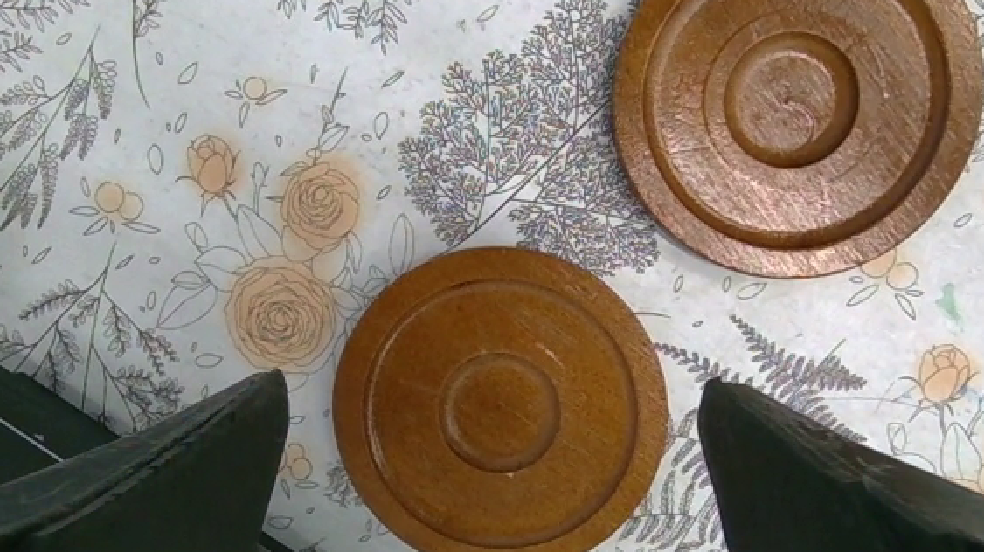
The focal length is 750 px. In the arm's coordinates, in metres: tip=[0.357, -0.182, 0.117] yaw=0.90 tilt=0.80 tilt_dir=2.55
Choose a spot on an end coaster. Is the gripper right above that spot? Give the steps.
End coaster: pixel (502, 416)
Where the gripper would land: (520, 340)
Offset right in the picture: about -0.005 m
Offset up in the picture: about -0.026 m
Picture right, in the arm's axes = (cos(yaw), sin(yaw)) = (cos(0.90), sin(0.90)) = (0.622, 0.783)
Picture up, in the arm's axes = (-sin(yaw), cos(yaw)) = (-0.783, 0.622)
Move = offset right * picture right + offset up * picture up = -0.005 * (0.622, 0.783) + (-0.026) * (-0.783, 0.622) = (0.017, -0.020) m
Target = tip + move = (0.357, -0.182) + (0.017, -0.020) = (0.374, -0.202) m
Length of the move = sqrt(0.017^2 + (-0.020)^2) = 0.026 m
Lined up (within 0.02 m)? 0.026 >= 0.02, so no
